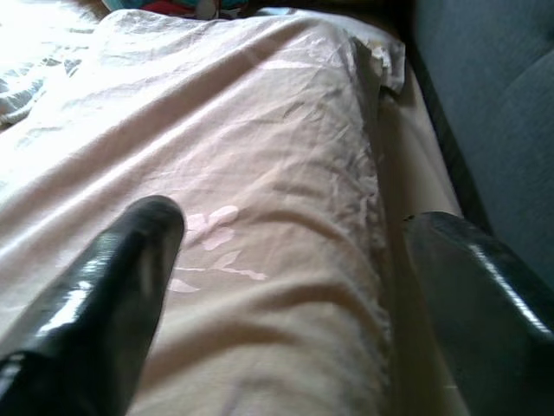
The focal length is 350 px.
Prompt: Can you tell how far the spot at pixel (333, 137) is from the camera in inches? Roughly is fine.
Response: Close to 11 in.

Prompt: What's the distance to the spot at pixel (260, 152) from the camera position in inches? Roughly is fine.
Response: Close to 11 in.

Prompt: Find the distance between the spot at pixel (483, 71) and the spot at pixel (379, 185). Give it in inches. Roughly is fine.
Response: Close to 9 in.

